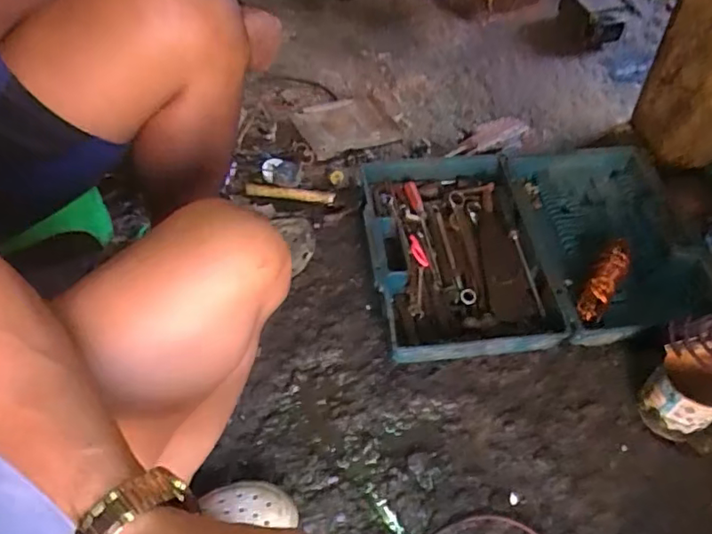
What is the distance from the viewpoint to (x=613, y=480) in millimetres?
793

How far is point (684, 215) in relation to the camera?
104.8 centimetres

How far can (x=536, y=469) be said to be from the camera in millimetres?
804

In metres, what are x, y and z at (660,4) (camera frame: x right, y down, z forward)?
(0.908, -0.780, 1.610)

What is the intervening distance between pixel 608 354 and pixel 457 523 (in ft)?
1.29

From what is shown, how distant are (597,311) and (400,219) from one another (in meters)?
0.37

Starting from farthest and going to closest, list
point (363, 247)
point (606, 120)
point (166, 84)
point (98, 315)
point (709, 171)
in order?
point (606, 120)
point (709, 171)
point (363, 247)
point (166, 84)
point (98, 315)

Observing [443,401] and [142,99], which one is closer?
[142,99]

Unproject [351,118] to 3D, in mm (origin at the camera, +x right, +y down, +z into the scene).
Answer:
(-9, -343, 1280)

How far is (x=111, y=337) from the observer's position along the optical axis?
41.0 centimetres

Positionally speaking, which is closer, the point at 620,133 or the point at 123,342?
the point at 123,342

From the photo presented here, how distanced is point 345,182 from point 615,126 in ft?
2.15

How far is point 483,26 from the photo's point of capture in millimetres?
1497

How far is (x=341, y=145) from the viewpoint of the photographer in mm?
1188

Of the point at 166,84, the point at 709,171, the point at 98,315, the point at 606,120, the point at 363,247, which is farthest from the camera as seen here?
the point at 606,120

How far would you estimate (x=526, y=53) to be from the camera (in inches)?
56.50

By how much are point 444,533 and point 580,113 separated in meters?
0.98

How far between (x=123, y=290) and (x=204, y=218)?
79mm

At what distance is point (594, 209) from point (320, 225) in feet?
1.76

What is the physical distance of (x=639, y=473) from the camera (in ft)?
2.61

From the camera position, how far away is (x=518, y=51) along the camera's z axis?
1.43m

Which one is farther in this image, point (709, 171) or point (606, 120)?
point (606, 120)

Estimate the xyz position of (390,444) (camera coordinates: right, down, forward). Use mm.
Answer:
(52, 261, 814)
